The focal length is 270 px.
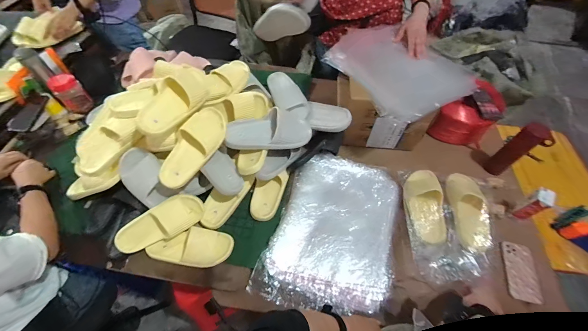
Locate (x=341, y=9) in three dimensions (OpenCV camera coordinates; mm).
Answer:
(184, -608, 1037)

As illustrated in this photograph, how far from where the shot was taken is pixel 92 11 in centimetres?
108.1

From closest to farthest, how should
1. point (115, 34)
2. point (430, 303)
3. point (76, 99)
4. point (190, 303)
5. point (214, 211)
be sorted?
1. point (430, 303)
2. point (214, 211)
3. point (190, 303)
4. point (76, 99)
5. point (115, 34)

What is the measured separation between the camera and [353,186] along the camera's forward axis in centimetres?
86.3

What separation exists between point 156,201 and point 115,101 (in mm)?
310

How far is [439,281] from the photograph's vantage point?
69.8 centimetres

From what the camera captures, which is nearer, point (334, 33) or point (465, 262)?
point (465, 262)

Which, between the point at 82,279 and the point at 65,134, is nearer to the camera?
the point at 82,279

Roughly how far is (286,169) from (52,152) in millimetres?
856

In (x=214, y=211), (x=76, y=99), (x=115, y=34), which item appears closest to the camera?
(x=214, y=211)

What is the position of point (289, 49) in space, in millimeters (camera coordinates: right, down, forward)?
(-26, -614, 1404)

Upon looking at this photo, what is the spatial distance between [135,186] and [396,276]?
76.2cm

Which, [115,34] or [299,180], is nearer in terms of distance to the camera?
[299,180]

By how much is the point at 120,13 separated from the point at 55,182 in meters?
0.76

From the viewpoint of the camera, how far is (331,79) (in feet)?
4.08

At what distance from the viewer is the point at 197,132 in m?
0.70

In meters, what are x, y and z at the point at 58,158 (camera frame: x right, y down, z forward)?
(-0.857, -0.026, 0.967)

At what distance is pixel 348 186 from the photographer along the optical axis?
863 mm

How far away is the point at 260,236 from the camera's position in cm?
79.2

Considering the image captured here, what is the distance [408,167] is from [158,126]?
2.641ft

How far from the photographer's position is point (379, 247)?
76.1cm

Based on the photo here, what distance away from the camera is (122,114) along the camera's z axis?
30.33 inches

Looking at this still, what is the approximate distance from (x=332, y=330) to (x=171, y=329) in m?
0.94
